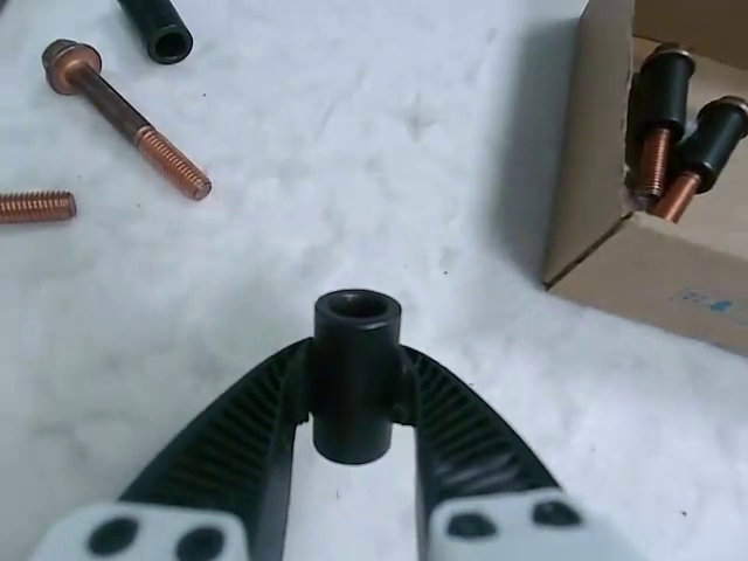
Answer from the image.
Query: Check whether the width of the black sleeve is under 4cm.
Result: yep
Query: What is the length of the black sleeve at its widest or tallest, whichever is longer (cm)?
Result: 4cm
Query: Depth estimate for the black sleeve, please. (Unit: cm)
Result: 11cm
